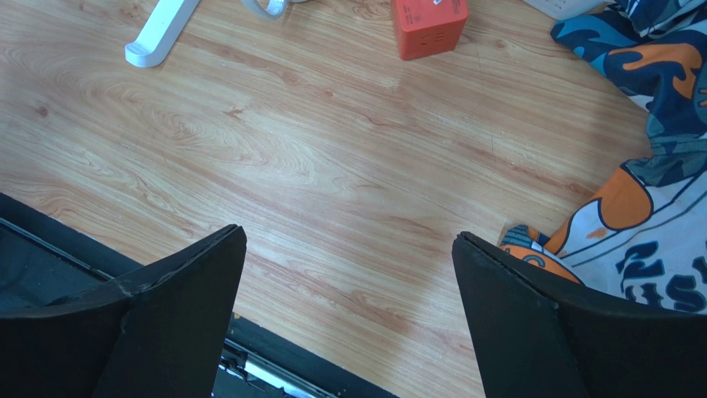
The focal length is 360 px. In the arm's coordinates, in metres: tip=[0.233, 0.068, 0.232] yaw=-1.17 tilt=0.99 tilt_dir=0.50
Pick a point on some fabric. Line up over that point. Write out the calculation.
Fabric: at (627, 247)
Going straight down, the gripper lands at: (380, 235)
Error right in the picture ≈ 0.207 m
Error up in the picture ≈ -0.011 m
Picture right, in the arm's axes = (cos(yaw), sin(yaw)) = (cos(-1.17), sin(-1.17)) = (0.390, -0.921)
Picture up, in the arm's axes = (-sin(yaw), cos(yaw)) = (0.921, 0.390)
Move = error right × picture right + error up × picture up = 0.207 × (0.390, -0.921) + (-0.011) × (0.921, 0.390) = (0.071, -0.195) m
Target = tip + move = (0.233, 0.068) + (0.071, -0.195) = (0.304, -0.127) m
Distance to move = √(0.071² + (-0.195)²) = 0.208 m
Lined up before the move (within 0.02 m)? 0.208 ≥ 0.02, so no
